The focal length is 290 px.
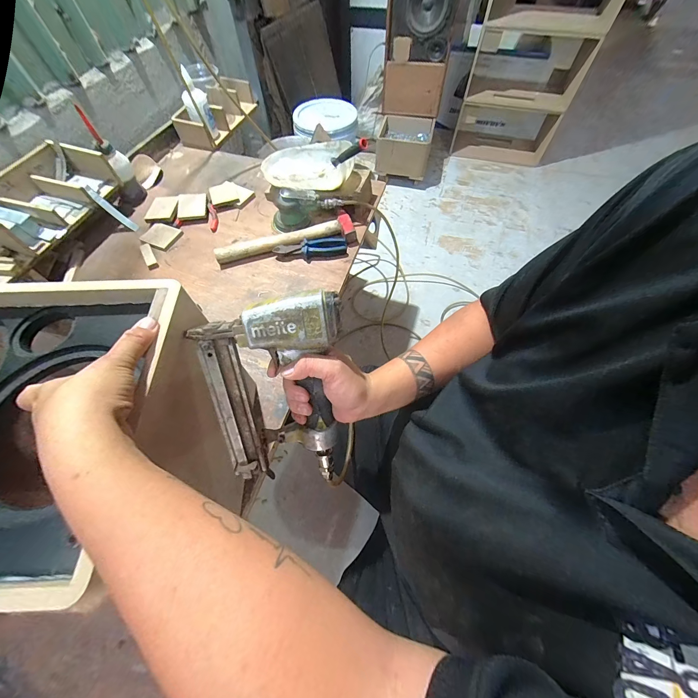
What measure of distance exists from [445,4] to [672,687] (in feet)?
6.20

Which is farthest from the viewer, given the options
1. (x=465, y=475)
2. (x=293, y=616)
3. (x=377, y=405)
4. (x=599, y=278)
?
(x=377, y=405)

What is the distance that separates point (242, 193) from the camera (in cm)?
82.8

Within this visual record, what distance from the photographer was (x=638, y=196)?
197 millimetres

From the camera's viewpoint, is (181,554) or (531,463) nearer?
(181,554)

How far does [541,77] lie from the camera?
1.63 m

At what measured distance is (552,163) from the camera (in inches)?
65.22

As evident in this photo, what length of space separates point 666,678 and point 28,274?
100.7 centimetres

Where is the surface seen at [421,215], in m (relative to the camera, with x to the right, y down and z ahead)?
(0.390, -0.715, 1.568)

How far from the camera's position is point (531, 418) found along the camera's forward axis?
241mm

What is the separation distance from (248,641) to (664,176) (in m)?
0.36

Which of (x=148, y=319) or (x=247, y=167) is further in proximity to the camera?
(x=247, y=167)

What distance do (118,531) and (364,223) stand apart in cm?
83.4

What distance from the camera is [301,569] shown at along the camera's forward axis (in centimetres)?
18.7

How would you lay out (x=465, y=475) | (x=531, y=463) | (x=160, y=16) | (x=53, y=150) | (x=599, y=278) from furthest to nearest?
(x=160, y=16) → (x=53, y=150) → (x=465, y=475) → (x=531, y=463) → (x=599, y=278)

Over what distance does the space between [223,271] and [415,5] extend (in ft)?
4.59

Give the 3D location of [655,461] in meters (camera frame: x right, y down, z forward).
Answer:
(0.167, 0.061, 0.159)

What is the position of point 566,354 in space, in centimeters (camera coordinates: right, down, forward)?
(16.6, 0.4, 22.3)

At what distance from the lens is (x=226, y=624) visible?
0.486 ft

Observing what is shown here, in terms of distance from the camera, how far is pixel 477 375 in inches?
12.77

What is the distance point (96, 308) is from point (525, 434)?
0.46 meters

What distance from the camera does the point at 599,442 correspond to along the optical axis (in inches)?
8.14

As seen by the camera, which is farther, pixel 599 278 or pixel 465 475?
pixel 465 475
